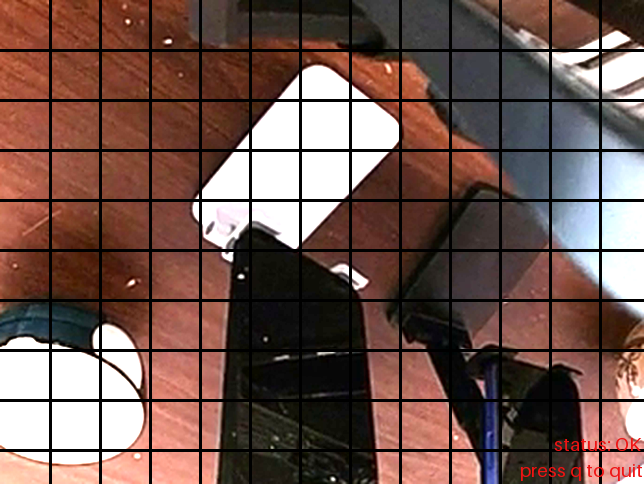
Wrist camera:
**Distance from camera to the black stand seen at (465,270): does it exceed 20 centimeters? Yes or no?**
yes

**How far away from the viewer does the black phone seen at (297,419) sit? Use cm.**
22.2

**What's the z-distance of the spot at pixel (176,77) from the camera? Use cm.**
30.2

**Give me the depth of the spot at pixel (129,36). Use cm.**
28.6

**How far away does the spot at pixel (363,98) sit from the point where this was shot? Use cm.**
32.2

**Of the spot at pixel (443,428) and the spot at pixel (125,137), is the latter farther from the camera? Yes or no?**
no

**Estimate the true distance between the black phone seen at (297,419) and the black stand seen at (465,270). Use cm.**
20.9

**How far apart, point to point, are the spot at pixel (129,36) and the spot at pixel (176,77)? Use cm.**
3.1

